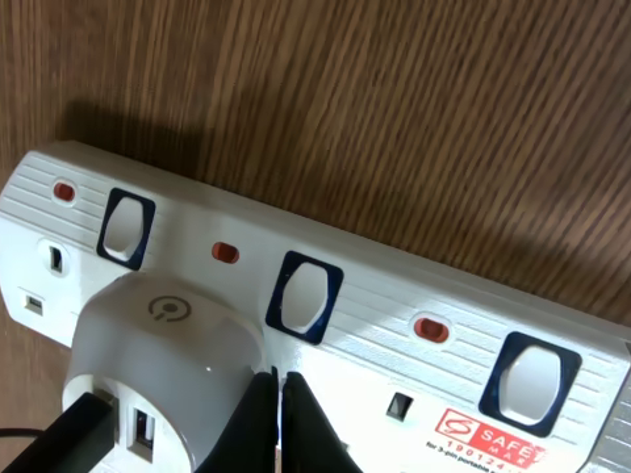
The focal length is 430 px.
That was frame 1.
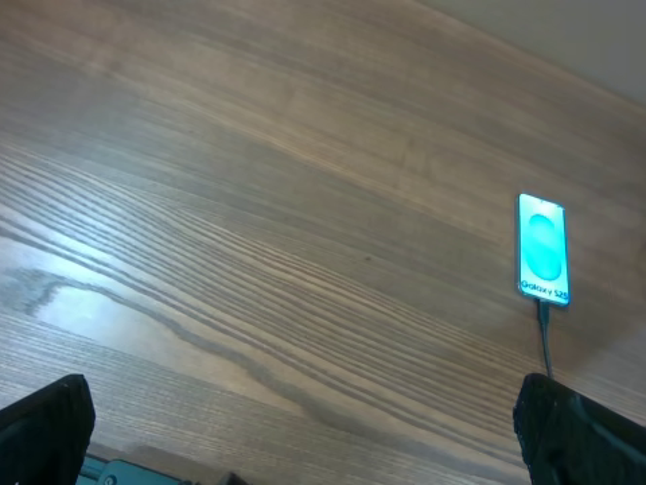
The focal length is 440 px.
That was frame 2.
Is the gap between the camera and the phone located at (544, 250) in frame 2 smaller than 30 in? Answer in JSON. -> {"answer": true}
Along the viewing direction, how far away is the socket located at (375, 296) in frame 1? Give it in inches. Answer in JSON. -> {"answer_in": 4.2}
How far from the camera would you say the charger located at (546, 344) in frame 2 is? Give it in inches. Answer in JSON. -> {"answer_in": 20.1}
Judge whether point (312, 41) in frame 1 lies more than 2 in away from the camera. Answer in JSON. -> {"answer": true}
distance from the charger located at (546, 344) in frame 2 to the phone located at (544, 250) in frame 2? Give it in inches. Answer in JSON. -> {"answer_in": 4.8}
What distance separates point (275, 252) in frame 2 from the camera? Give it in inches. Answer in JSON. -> {"answer_in": 18.3}
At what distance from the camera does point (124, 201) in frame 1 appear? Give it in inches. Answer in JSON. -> {"answer_in": 4.5}
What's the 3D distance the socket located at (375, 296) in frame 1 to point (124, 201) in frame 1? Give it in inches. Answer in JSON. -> {"answer_in": 2.9}
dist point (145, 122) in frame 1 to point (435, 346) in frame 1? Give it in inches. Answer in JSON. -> {"answer_in": 4.1}
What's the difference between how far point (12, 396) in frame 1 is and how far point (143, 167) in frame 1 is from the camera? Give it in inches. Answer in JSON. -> {"answer_in": 3.5}
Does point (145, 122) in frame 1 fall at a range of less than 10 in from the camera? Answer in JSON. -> {"answer": true}
